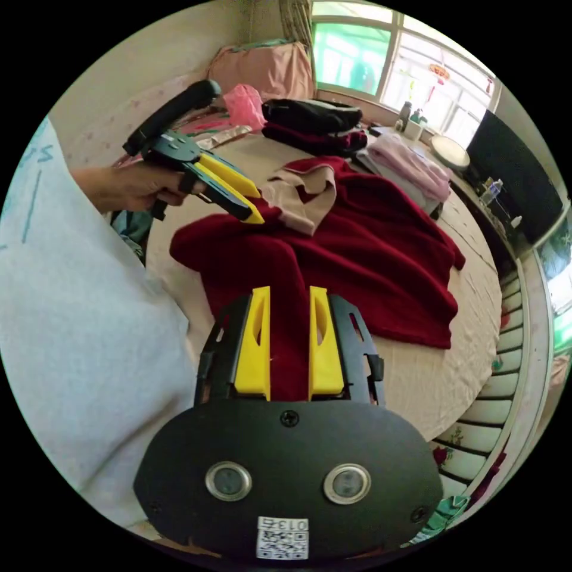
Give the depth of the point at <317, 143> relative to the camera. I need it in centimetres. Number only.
40.9
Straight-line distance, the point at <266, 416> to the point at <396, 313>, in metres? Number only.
0.274
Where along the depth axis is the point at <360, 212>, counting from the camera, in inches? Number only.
11.8
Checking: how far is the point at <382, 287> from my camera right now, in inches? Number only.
9.9
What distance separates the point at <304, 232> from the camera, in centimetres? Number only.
27.5
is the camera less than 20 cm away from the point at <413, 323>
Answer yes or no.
no
